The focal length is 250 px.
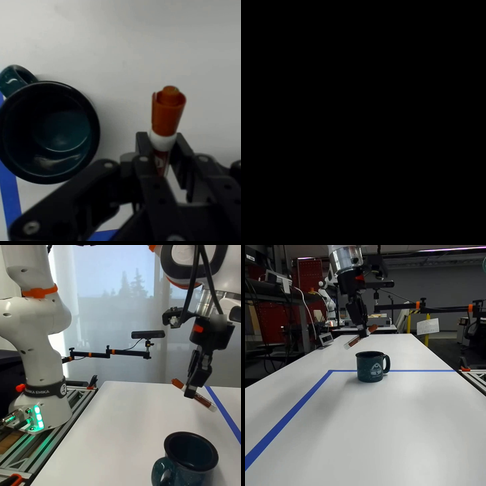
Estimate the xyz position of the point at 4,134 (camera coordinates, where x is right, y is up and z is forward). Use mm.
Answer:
(-115, -14, 240)

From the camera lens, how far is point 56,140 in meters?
0.320

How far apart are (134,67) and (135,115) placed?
6.5 cm

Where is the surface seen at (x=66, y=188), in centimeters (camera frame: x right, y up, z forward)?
(-2.3, -2.8, 10.2)

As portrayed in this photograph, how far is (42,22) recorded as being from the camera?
1.029 ft

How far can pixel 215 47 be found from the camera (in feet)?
1.095

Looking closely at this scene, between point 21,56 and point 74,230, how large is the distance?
0.937ft

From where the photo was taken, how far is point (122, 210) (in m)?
0.356

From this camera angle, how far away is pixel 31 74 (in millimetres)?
296

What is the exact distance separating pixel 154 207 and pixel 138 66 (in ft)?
0.869

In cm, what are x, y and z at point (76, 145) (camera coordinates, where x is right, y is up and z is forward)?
(-5.8, -3.3, 32.1)

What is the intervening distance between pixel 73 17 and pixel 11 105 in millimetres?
151

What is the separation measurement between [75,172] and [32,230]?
6.67 inches

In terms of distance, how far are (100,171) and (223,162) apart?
0.293 meters

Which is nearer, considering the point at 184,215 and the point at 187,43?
the point at 184,215

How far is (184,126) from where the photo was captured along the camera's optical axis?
1.134 ft

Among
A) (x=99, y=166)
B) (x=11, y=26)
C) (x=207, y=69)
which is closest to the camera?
(x=99, y=166)

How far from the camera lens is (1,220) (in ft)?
1.133

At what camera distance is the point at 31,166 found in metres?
0.256

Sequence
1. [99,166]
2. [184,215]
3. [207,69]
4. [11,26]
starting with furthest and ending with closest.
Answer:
[207,69] → [11,26] → [99,166] → [184,215]

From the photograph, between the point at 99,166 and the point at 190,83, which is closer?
the point at 99,166

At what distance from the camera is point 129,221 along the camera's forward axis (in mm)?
88

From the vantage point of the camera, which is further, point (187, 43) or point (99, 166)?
point (187, 43)
